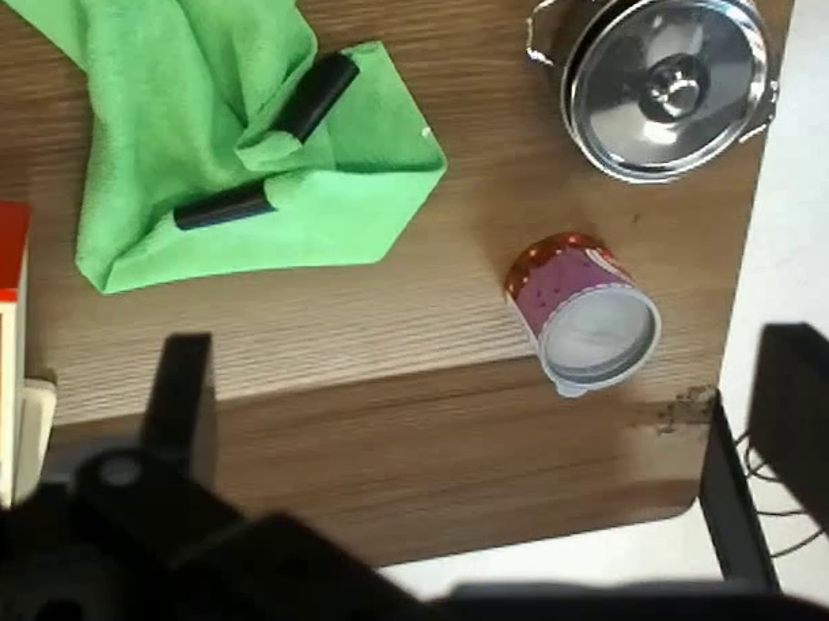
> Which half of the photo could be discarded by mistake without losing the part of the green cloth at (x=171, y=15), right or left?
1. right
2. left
1
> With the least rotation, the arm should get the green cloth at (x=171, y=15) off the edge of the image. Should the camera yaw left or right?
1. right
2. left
1
